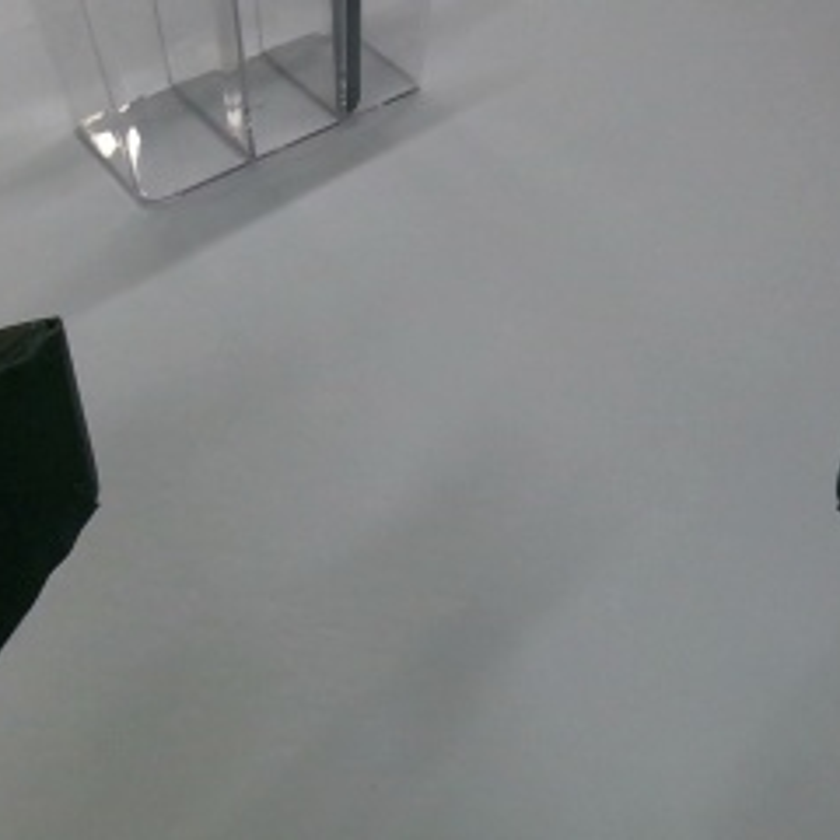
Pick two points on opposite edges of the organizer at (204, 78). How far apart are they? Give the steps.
Physical size ≈ 11.9 cm
Edges: (68, 99), (393, 99)
Size in pixels = 393 − 68 = 325 px
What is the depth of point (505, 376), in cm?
23.3
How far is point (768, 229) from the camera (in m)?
0.281
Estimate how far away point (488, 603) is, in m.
0.193
